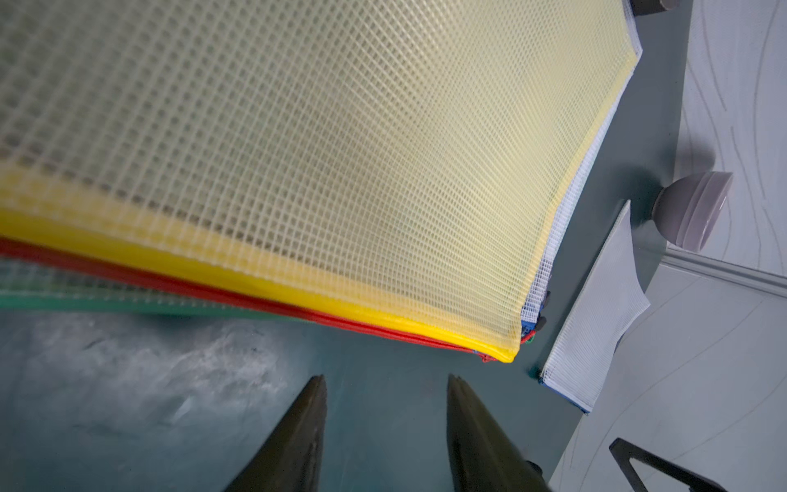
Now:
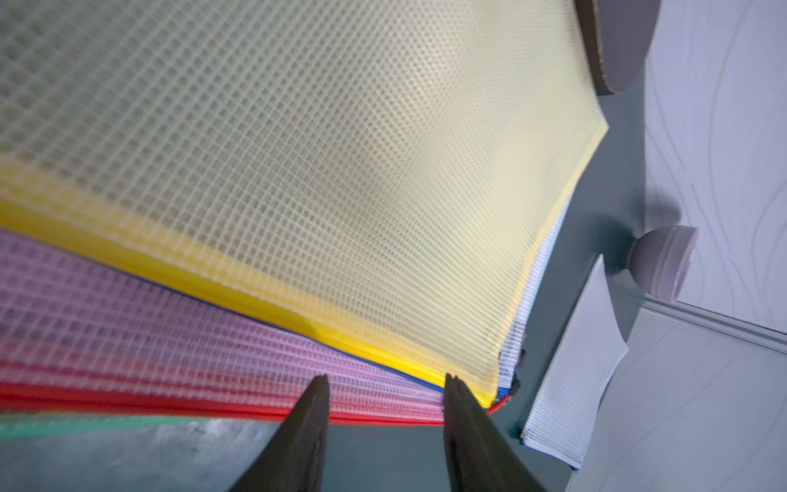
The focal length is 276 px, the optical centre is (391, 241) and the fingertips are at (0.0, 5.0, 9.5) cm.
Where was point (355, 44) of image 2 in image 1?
out of view
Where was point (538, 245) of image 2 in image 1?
[560, 197]
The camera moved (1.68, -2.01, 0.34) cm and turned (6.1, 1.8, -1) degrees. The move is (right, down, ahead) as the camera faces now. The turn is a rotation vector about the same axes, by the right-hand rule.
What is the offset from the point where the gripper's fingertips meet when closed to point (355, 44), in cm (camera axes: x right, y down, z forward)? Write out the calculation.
In image 1: out of view, so can't triangulate
Depth by eye ≈ 9.7 cm
Right of the camera ≈ -1.2 cm
Down from the camera ≈ -6.5 cm
From the fingertips = (right, down, depth) - fingertips = (-1.2, -6.5, 9.7) - (0.0, 5.0, 9.5) = (-1.2, -11.5, 0.2) cm
Between the fingers? no
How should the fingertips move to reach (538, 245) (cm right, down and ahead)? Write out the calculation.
In image 1: (560, 197)
Lens distortion: small, but non-square pixels can throw off triangulation
Depth by eye ≈ 21.0 cm
Right of the camera = (x - centre x) × depth / focal length = (538 - 391) × 21.0 / 276 = 11.2 cm
Down from the camera = (y - centre y) × depth / focal length = (245 - 241) × 21.0 / 276 = 0.3 cm
From the fingertips = (right, down, depth) - fingertips = (11.2, 0.3, 21.0) - (0.0, 5.0, 9.5) = (11.2, -4.7, 11.5) cm
Between the fingers? no
